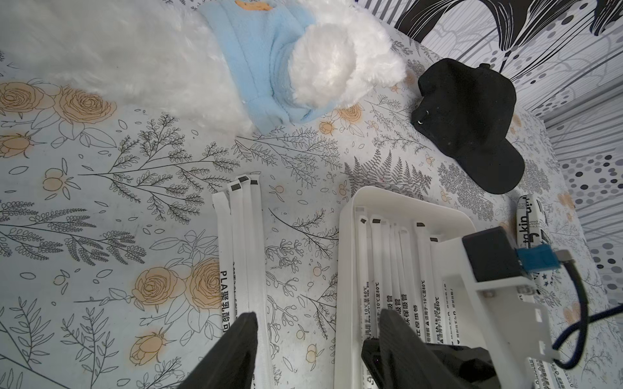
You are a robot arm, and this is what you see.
Please tell me the depth of the spot at pixel column 219, row 279 as seen from the camera. Answer: 18.9 cm
camera to the spot at pixel column 385, row 237 distance pls Answer: 25.9 cm
Determine whether the spot at pixel column 290, row 180 is positioned at a distance of less than 20 cm from the camera. Answer: no
Is the spot at pixel column 378, row 168 further away from the camera than the spot at pixel column 122, row 342? Answer: yes
